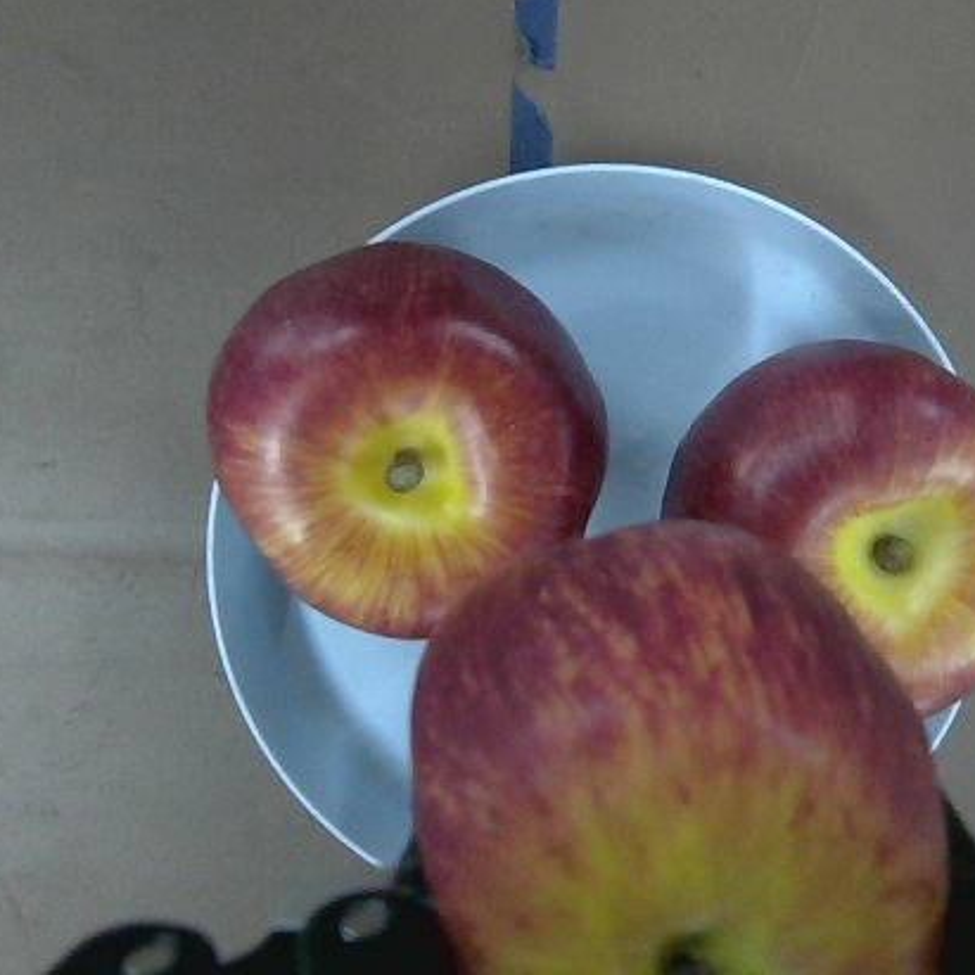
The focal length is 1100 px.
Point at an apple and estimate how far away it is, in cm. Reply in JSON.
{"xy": [672, 767], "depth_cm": 11.0}
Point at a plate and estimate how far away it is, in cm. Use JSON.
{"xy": [682, 276], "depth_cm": 26.1}
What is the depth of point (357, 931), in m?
0.109
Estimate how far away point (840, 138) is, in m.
0.263
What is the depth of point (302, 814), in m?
0.284
